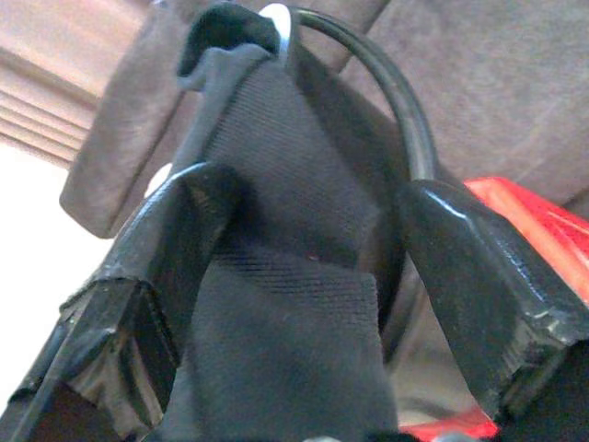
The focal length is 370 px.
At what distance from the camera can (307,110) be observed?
11.8 centimetres

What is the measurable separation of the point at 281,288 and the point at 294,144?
0.043 m

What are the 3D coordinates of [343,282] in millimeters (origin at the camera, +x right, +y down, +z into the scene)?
(14, 18, 108)

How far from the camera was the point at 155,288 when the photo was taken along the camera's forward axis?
0.204ft

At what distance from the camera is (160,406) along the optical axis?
0.222 ft

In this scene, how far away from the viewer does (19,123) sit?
0.958 metres

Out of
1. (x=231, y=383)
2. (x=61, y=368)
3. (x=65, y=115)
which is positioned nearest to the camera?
(x=61, y=368)

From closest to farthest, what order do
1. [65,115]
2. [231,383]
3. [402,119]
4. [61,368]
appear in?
1. [61,368]
2. [231,383]
3. [402,119]
4. [65,115]

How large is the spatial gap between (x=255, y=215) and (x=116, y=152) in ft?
2.933

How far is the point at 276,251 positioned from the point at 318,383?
3.7 centimetres

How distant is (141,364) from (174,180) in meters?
0.038

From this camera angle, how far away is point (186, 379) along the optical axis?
0.089 metres

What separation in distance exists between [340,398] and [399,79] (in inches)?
4.20

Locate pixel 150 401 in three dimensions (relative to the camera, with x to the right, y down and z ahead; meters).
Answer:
(-0.025, 0.032, 0.065)

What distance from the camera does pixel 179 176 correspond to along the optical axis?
82mm

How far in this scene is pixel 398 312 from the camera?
12.6 centimetres

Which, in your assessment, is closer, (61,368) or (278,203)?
(61,368)

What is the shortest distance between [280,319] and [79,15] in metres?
1.021

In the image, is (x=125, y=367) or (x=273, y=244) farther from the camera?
(x=273, y=244)

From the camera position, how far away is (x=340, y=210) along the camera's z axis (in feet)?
0.372

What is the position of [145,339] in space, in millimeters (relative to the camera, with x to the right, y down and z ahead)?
(-24, 20, 61)

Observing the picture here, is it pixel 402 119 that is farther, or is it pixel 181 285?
pixel 402 119

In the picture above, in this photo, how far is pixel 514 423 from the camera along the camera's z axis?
0.207ft
